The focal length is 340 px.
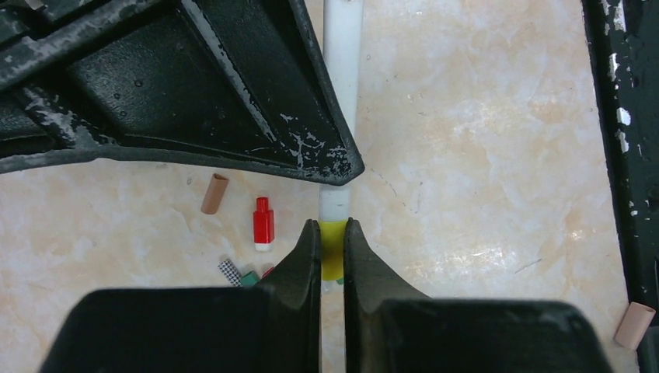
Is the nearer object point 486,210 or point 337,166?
point 337,166

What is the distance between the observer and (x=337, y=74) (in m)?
0.106

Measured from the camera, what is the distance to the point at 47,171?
0.282m

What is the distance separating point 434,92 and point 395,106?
1.09 inches

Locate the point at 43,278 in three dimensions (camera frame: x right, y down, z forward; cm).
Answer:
(-26.5, 8.4, 30.2)

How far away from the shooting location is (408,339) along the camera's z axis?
0.031 m

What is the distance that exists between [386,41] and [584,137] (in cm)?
14.4

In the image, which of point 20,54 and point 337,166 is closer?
point 20,54

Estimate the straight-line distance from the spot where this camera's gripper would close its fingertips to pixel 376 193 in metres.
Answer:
0.101

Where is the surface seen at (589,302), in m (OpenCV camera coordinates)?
(0.180, 0.082, 0.235)

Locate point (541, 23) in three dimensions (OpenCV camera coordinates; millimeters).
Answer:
(130, -103, 209)

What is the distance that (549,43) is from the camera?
8.30 inches

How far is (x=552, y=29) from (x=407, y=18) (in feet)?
0.297

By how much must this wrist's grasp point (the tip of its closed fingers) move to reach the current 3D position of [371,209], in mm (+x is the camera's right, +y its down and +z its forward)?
(26, -2, 98)

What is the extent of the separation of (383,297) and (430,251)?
0.186 m

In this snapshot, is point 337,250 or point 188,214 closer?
point 337,250

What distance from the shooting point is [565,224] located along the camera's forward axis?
8.99 inches

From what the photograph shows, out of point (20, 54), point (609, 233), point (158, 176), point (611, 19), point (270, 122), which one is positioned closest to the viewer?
point (20, 54)

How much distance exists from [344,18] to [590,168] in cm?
20.7

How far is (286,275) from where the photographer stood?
0.281 ft

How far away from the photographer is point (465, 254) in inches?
9.54

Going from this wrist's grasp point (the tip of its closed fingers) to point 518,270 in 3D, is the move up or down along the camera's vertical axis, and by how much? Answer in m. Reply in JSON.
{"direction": "down", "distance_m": 0.041}

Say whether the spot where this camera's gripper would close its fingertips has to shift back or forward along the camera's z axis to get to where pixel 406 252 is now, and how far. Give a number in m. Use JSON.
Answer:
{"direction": "forward", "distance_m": 0.099}

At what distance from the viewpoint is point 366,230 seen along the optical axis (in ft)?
0.820

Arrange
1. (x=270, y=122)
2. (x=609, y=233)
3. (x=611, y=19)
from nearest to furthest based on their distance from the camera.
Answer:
(x=270, y=122), (x=611, y=19), (x=609, y=233)

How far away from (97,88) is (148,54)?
15 mm

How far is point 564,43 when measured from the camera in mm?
209
